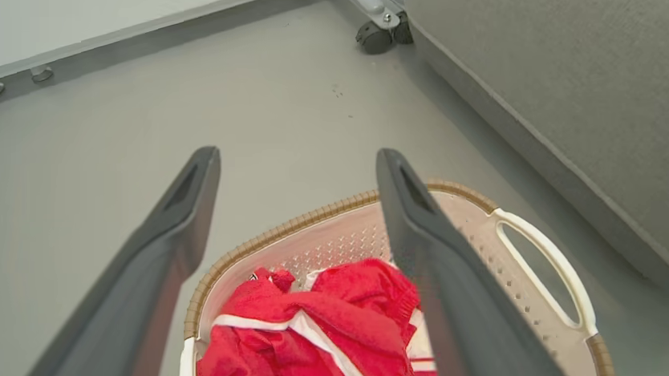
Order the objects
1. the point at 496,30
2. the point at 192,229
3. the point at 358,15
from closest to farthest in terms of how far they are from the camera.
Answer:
the point at 192,229
the point at 496,30
the point at 358,15

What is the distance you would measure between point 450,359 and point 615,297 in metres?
0.54

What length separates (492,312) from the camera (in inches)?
2.85

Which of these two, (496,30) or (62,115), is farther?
(62,115)

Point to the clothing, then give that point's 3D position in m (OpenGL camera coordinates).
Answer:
(310, 351), at (-0.020, -0.133, -0.338)

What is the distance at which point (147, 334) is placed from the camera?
2.59 inches

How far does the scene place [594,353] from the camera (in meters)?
0.33

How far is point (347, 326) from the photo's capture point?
347 mm

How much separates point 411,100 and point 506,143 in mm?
156

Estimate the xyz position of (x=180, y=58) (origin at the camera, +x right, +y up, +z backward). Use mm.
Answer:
(-286, 242, -688)

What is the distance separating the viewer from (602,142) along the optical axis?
41.0 centimetres

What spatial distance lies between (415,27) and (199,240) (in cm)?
57.8

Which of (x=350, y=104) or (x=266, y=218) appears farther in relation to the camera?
(x=350, y=104)

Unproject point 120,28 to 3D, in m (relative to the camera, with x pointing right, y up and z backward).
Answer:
(-0.366, 0.273, -0.611)

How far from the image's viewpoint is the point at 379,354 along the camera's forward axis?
364mm

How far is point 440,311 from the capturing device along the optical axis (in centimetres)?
7.8

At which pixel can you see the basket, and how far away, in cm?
(544, 311), 36.6 cm

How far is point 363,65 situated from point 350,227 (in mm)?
392

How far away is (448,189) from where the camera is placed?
391mm
